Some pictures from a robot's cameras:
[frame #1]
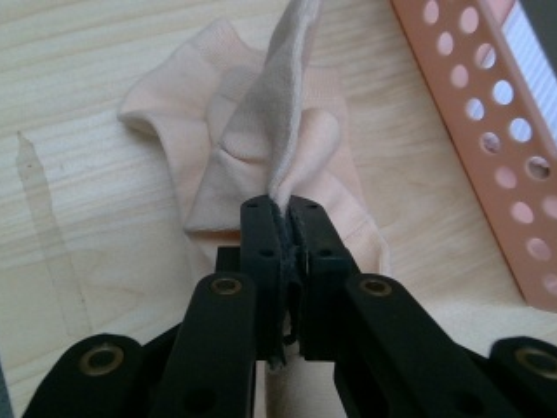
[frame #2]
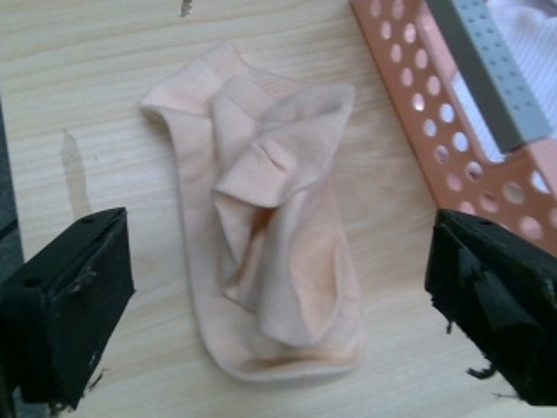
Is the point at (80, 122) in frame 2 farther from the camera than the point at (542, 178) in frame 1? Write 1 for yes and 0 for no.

1

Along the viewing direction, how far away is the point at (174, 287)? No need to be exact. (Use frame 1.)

15 centimetres.

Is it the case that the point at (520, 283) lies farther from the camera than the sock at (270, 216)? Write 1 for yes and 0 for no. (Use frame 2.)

0

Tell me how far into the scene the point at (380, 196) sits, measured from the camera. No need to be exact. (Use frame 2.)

21 centimetres.

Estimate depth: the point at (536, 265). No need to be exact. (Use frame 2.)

7 centimetres.

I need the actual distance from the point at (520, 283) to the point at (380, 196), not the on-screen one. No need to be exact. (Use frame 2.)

14 centimetres.

